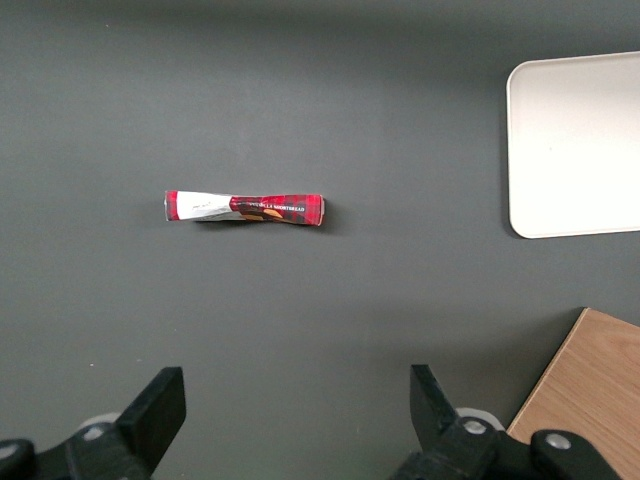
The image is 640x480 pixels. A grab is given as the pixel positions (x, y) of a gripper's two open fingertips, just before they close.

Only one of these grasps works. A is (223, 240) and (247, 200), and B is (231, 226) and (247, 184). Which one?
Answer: B

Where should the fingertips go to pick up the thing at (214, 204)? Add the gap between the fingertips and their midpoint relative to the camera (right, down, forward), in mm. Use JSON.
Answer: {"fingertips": [[246, 189], [246, 222]], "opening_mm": 45, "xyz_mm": [-107, -54, 540]}

